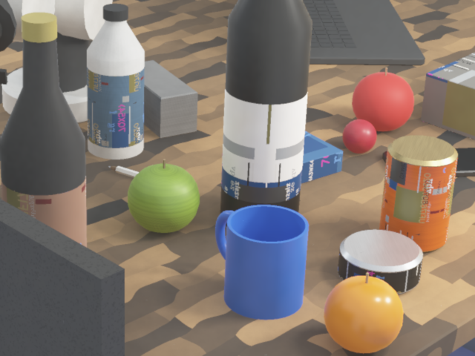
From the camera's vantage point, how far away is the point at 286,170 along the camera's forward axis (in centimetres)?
133.4

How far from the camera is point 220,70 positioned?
180.5cm

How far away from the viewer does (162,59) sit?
1836mm

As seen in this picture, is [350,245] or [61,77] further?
[61,77]

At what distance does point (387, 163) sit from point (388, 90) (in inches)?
11.08

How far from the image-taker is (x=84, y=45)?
5.278 feet

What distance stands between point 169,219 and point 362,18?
79.7cm

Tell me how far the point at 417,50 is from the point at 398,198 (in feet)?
2.024

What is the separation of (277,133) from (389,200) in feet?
0.463

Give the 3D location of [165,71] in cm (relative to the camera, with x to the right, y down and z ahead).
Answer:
(-9.5, -14.0, 163.9)

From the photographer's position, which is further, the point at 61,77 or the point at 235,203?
the point at 61,77

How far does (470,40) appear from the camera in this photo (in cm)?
197.2

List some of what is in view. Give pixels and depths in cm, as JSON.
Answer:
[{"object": "can", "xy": [418, 190], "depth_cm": 130.2}, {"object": "bottle", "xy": [115, 88], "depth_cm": 147.9}]

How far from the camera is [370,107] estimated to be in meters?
1.592

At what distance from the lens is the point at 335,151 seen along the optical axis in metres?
1.500

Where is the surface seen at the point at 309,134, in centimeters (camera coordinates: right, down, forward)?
(9.0, -5.4, 154.3)

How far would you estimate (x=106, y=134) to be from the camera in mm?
1506

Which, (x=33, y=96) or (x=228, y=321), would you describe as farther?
(x=228, y=321)
